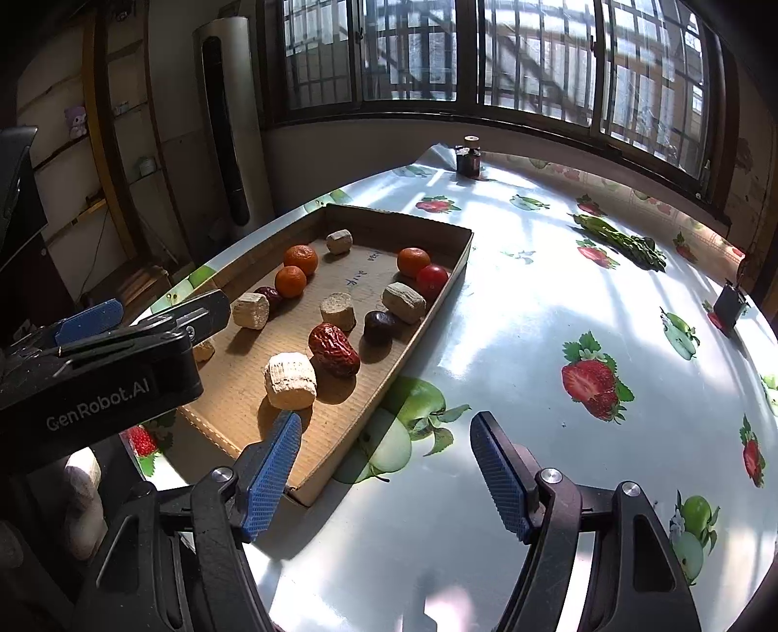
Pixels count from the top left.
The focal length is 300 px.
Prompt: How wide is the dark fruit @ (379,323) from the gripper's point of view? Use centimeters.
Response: Roughly 2.3 centimeters.

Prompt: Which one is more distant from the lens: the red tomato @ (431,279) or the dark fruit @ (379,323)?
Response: The red tomato is the farther one.

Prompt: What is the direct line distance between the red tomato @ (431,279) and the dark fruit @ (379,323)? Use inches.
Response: Close to 2.8 inches.

